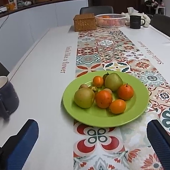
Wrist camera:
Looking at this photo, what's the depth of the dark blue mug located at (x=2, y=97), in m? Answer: 0.309 m
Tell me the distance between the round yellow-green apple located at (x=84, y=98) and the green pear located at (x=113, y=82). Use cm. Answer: 9.3 cm
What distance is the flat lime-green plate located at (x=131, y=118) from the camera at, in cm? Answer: 28.9 cm
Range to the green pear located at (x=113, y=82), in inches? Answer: 14.4 in
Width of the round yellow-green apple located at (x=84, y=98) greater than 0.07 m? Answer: no
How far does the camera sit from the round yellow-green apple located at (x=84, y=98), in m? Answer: 0.321 m
